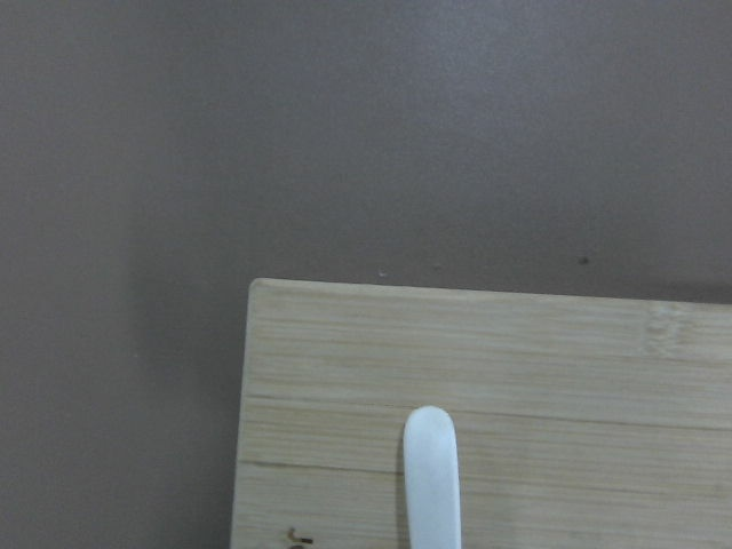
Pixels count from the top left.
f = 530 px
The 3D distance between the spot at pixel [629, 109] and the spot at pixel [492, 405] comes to 12.4 centimeters.
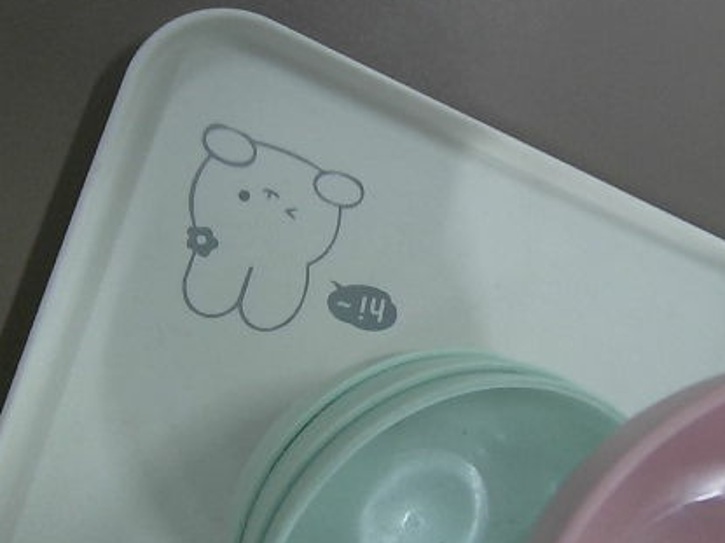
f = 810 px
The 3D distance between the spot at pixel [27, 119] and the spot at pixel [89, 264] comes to 4.7 centimeters.
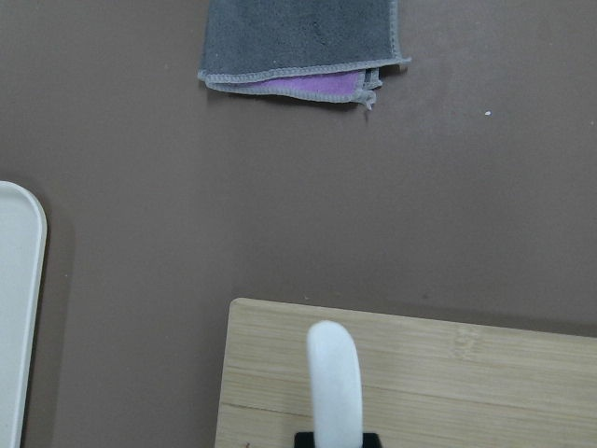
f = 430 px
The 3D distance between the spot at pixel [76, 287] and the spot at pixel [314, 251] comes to 17.2 centimeters.
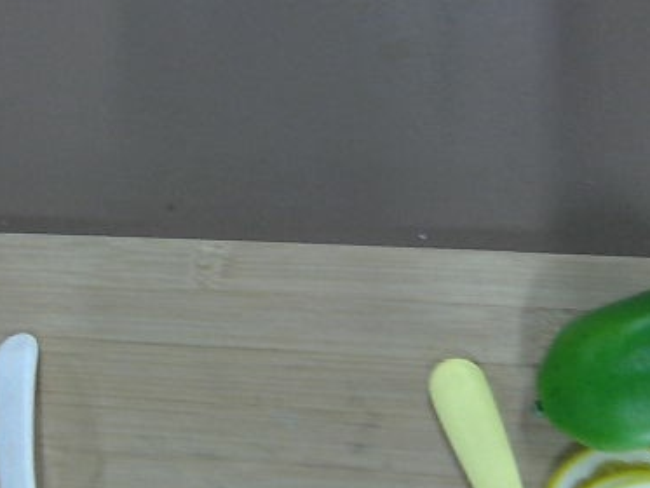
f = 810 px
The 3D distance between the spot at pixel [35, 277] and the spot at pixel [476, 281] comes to 17.9 centimeters.
